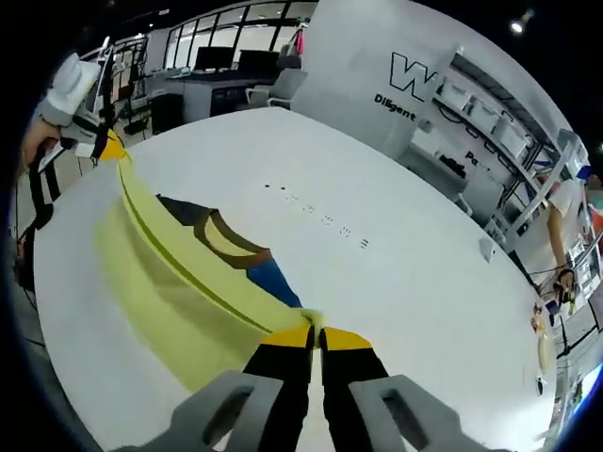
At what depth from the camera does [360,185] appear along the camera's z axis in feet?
1.879

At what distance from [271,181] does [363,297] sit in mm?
326

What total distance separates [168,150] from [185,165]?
12.4 centimetres

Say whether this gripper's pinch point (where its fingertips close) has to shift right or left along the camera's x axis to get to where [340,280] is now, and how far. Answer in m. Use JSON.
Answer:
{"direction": "right", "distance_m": 0.036}

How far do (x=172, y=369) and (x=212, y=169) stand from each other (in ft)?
1.411

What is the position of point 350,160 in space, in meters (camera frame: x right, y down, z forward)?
(0.135, -0.275, 0.679)

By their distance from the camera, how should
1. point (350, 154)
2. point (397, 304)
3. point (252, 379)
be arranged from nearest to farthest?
point (252, 379) < point (397, 304) < point (350, 154)

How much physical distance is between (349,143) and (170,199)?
29.55 inches

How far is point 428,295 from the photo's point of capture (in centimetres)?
37.1

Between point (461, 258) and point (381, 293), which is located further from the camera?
point (461, 258)

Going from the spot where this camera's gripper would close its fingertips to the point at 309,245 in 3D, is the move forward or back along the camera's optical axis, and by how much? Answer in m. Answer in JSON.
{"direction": "forward", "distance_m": 0.234}

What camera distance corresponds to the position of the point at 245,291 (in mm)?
133

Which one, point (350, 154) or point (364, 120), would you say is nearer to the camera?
point (350, 154)

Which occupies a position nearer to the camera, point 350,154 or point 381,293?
point 381,293

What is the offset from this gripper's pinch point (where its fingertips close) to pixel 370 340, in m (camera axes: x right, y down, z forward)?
(0.080, 0.110, 0.146)

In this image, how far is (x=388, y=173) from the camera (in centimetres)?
72.5

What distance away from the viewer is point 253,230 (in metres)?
0.345

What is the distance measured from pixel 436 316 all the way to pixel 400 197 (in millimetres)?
415

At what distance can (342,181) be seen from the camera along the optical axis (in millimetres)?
556

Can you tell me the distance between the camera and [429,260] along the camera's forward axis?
451 mm

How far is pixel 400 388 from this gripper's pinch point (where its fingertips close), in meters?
0.081

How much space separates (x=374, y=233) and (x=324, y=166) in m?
0.271

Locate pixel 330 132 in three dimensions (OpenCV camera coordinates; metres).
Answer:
(0.083, -0.495, 0.854)

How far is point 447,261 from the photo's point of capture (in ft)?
1.561

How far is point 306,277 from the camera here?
0.317 metres

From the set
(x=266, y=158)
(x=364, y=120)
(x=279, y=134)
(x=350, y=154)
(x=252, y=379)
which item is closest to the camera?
(x=252, y=379)

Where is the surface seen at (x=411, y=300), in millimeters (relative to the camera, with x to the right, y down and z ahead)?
(197, 130, 348)
